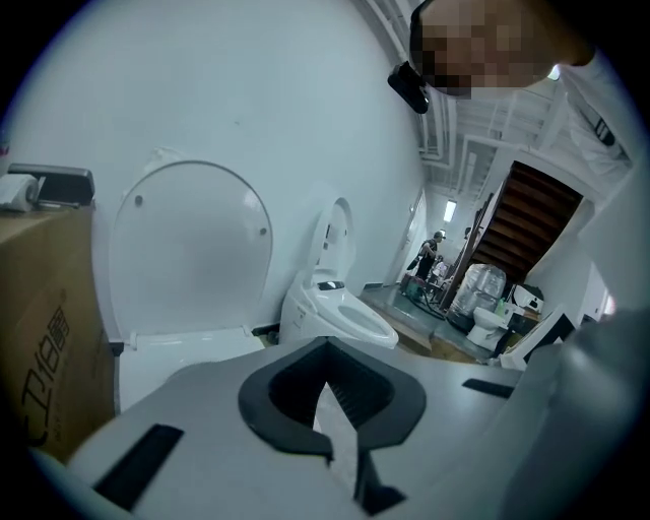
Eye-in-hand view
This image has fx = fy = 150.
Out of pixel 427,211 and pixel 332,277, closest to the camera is pixel 332,277.
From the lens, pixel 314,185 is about 31 inches away.
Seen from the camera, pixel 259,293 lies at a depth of 16 inches.
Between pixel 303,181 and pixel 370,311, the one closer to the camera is pixel 303,181.
